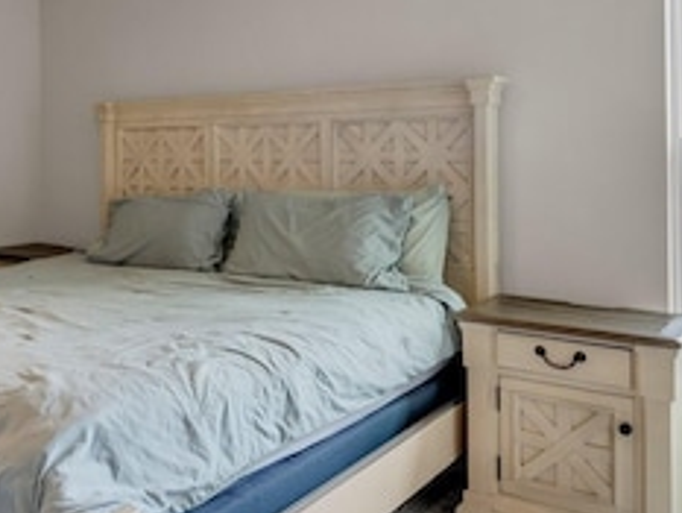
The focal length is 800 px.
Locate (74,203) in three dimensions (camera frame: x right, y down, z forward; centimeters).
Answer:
(-164, -32, 465)

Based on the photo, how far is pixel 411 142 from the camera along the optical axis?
3597 mm

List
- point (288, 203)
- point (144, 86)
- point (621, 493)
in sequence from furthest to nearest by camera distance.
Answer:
point (144, 86) → point (288, 203) → point (621, 493)

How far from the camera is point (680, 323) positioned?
3051 millimetres

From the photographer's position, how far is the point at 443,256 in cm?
346

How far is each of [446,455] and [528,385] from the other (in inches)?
16.2

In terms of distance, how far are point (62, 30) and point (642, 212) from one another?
10.8 feet

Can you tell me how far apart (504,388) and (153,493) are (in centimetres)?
163

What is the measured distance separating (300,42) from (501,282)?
4.68 feet

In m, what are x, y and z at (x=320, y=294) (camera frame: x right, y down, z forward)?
(-0.10, 0.13, 3.02)

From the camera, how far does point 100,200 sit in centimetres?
448

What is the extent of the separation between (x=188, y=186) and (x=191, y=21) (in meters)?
0.88

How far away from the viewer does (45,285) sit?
3042 millimetres

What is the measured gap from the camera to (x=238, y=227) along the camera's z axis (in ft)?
12.0

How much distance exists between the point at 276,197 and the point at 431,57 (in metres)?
0.89

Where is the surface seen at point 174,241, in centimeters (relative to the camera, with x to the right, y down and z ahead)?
(-78, -7, 359)

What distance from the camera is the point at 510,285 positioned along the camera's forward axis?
3.52m

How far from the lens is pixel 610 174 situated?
3.28 metres

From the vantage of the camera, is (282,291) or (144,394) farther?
(282,291)

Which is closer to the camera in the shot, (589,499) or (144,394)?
(144,394)

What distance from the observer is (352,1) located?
369 centimetres

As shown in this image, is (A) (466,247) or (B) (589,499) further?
(A) (466,247)

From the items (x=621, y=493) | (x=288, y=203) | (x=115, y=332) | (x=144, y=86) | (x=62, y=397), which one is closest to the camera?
(x=62, y=397)
